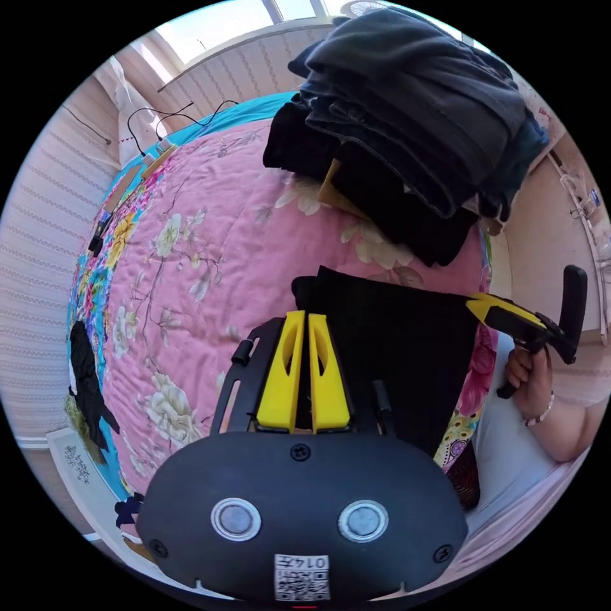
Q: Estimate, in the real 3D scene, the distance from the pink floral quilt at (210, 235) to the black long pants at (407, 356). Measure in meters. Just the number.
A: 0.387
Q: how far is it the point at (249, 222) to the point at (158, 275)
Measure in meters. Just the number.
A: 0.238
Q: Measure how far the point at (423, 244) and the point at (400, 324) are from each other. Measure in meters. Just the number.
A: 0.112
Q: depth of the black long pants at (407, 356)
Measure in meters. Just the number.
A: 0.215
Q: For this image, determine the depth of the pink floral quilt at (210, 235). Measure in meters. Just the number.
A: 0.293
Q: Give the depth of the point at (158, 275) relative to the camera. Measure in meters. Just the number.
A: 0.306
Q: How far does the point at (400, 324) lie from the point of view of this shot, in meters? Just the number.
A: 0.222
